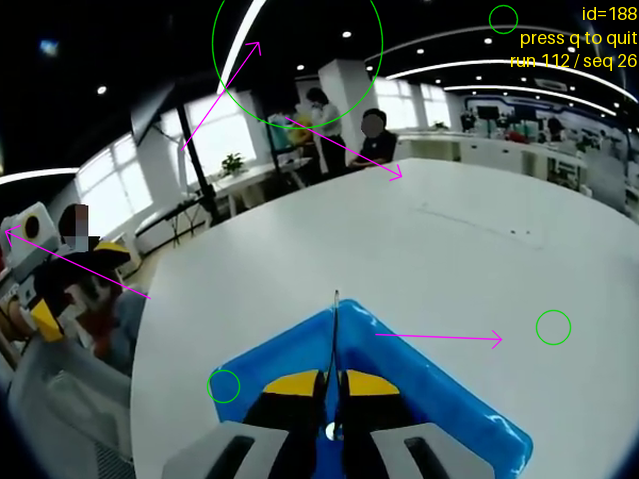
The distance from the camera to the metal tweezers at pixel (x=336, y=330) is 6.3 in.
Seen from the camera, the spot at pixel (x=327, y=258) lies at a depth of 13.2 in.
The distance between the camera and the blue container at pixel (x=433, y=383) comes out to 3.6 in.
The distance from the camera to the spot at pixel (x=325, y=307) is 9.4 in.
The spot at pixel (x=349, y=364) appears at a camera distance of 6.4 in.
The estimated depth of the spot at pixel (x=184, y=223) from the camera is 146.0 in.
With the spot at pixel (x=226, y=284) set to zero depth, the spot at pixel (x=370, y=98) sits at 121.5 in.
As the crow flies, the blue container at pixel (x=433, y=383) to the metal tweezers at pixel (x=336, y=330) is 3.4 in.
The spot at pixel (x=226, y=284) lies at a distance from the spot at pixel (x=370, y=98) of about 164.9 in.
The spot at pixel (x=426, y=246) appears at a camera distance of 11.8 in.
